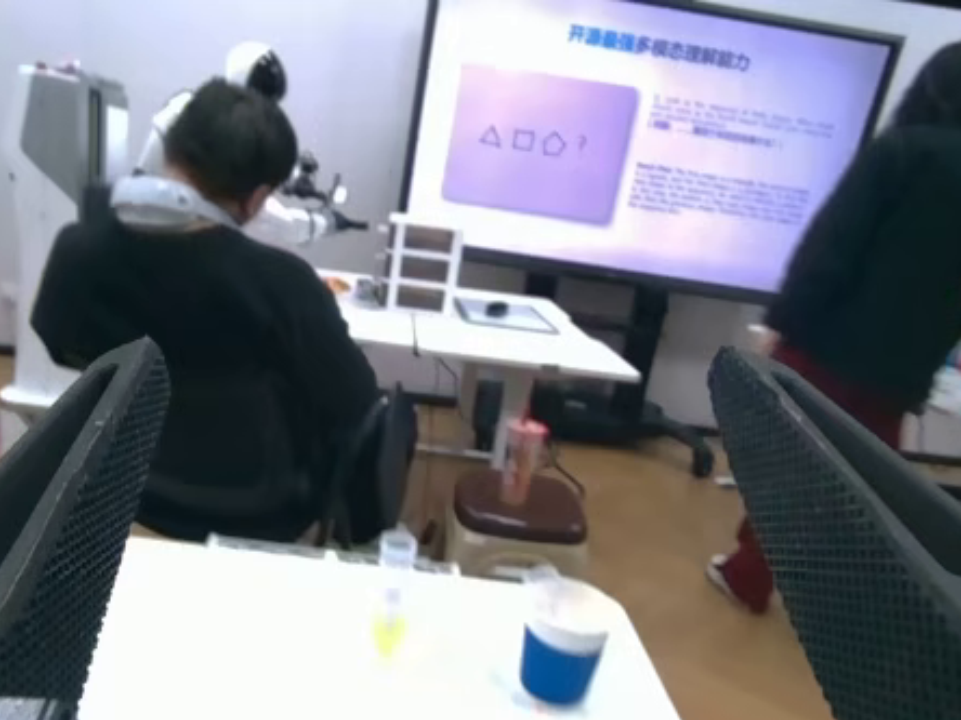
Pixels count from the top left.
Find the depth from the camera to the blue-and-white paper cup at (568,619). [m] roughly 0.580 meters
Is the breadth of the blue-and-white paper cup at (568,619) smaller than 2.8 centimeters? no
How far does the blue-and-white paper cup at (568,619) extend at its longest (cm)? roughly 10.4 centimeters
